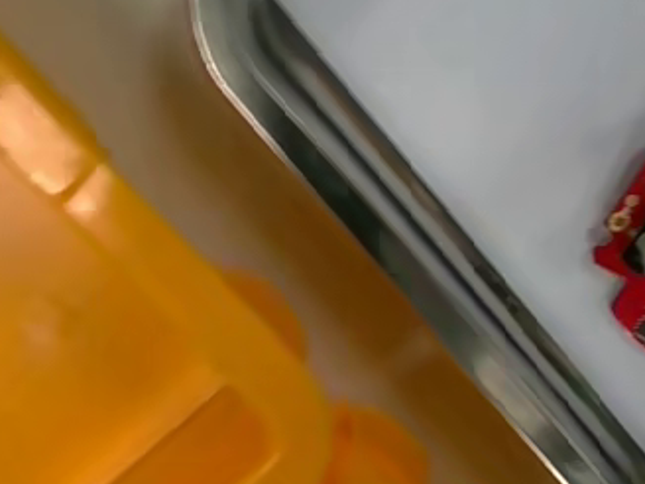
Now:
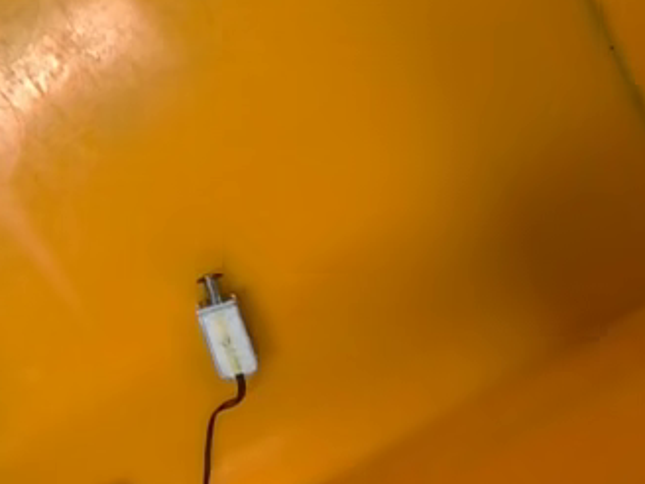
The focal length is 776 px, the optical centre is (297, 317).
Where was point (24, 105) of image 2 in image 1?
out of view
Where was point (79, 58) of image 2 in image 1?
out of view
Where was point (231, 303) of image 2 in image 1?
out of view
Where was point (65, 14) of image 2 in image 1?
out of view
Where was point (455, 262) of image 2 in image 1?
[53, 385]
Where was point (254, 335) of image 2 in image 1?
out of view
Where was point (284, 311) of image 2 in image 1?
out of view
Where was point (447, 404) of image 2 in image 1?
out of view
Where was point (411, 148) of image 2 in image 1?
out of view
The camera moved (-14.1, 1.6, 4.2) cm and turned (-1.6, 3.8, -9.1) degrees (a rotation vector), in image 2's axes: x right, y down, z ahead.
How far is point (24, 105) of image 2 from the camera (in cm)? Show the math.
Same point in image 1: out of view, so can't triangulate
Depth ~ 18.9 cm
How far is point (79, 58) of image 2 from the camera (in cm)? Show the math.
Same point in image 1: out of view, so can't triangulate
Depth ~ 18.6 cm
